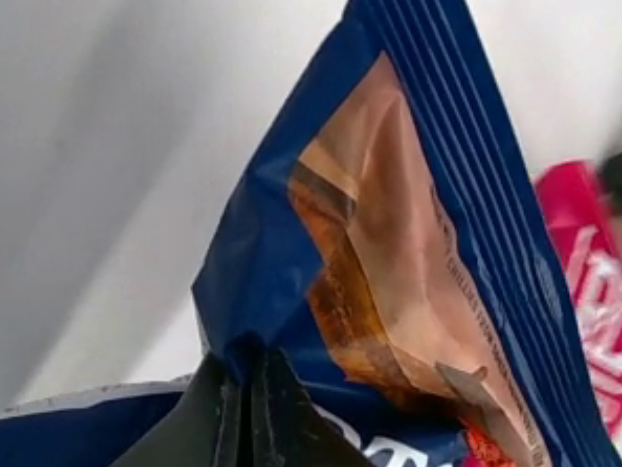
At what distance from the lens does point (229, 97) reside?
0.24 meters

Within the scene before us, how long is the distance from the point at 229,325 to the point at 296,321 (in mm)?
13

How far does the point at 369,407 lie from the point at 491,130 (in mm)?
51

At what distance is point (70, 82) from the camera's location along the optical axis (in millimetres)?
201

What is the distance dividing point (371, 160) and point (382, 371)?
0.119 ft

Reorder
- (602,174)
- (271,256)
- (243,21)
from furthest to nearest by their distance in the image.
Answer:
1. (602,174)
2. (243,21)
3. (271,256)

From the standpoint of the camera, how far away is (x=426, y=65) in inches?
5.26

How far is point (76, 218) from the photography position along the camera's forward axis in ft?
0.70

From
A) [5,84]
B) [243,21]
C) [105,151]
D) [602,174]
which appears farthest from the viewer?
[602,174]

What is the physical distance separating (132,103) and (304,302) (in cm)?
10.5

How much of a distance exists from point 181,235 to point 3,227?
0.06m

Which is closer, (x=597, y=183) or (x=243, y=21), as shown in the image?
(x=243, y=21)

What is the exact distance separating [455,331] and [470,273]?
1.0cm

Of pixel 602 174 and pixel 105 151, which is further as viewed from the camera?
pixel 602 174

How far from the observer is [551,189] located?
289 mm

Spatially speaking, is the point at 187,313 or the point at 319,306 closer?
the point at 319,306

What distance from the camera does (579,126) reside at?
38.8 cm

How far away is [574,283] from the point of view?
0.30m

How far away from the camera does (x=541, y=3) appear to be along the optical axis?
1.107 feet

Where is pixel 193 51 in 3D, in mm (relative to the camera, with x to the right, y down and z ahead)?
(-32, -50, 224)

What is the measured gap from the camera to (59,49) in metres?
0.20

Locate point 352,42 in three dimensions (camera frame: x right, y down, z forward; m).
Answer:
(0.006, -0.030, 0.130)

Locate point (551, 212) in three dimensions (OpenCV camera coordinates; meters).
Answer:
(0.083, -0.007, 0.288)
